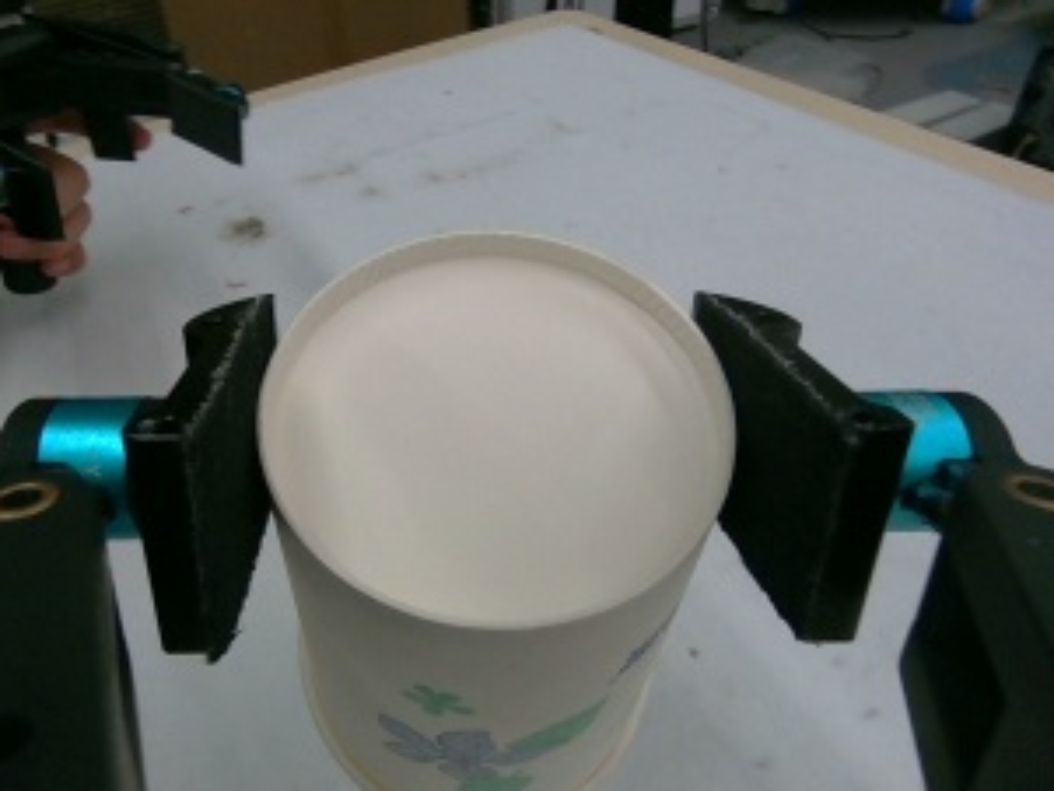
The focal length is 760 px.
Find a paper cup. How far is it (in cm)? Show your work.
Location: (498, 407)
Opposite edges: (281, 523), (709, 523)
Apparent span = 709 - 281 = 428 px
Actual span: about 4.6 cm
Distance from the camera = focal length * actual span / apparent span = 760 * 4.6 / 428 = 8.2 cm
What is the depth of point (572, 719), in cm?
9.4
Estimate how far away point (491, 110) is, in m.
0.51
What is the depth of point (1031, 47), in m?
2.11
